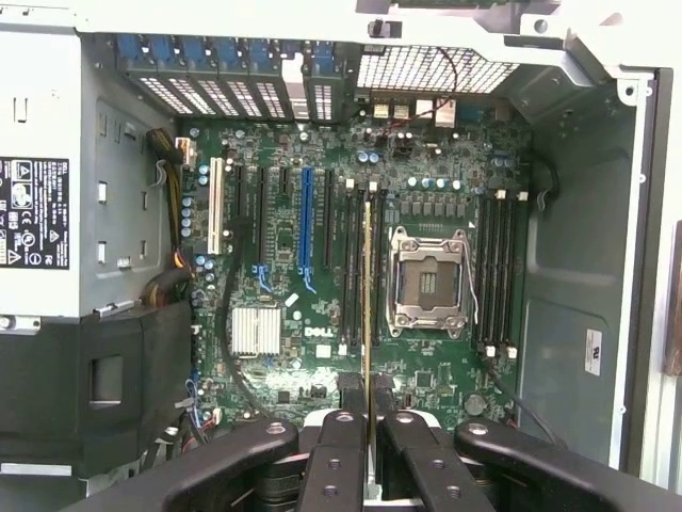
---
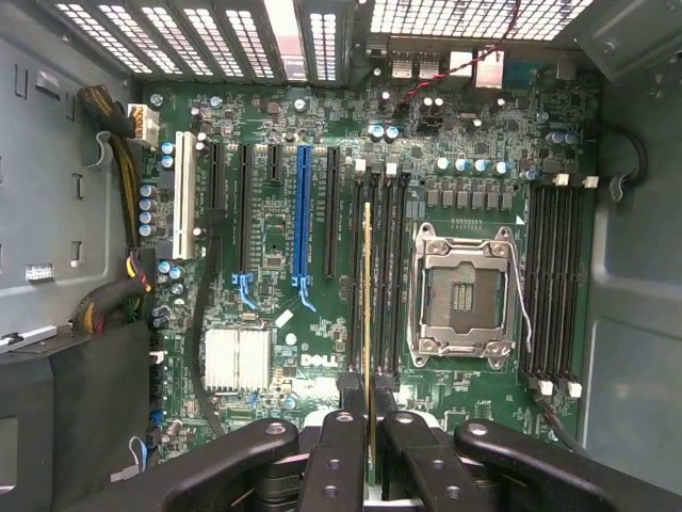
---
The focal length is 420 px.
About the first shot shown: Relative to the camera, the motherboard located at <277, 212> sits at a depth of 387 millimeters.
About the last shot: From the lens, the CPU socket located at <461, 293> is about 296 millimeters away.
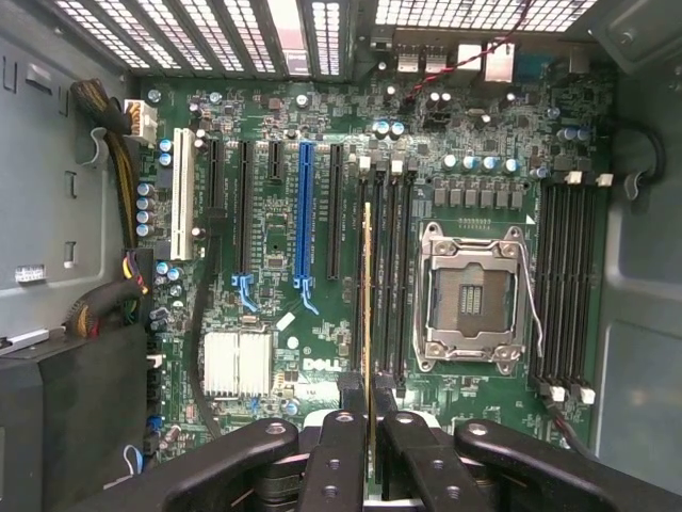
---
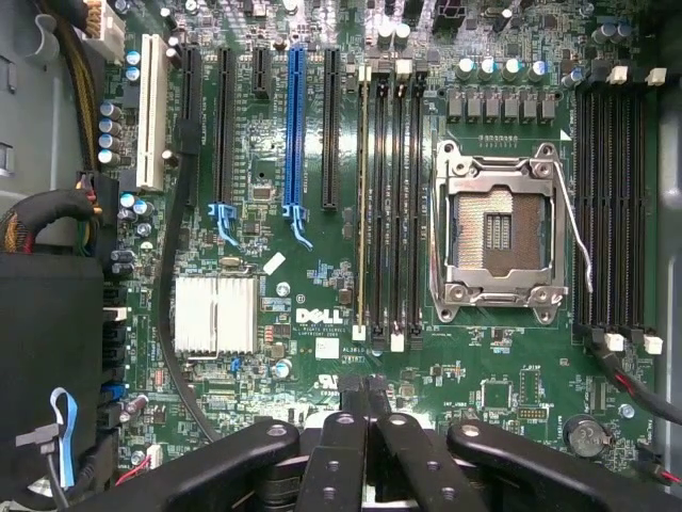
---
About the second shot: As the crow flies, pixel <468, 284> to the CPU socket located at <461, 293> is 9 millimeters.
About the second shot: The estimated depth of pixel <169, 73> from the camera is 276 millimeters.
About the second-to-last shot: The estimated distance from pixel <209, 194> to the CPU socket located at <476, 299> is 193 millimeters.
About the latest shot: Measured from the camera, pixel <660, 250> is 232 millimeters away.
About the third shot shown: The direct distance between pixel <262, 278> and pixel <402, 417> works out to 190 millimeters.
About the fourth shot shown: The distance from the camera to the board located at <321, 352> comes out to 238 millimeters.
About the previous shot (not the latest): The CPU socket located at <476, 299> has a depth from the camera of 286 millimeters.
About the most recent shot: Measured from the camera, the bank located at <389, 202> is 238 millimeters away.
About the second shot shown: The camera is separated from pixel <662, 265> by 237 millimeters.
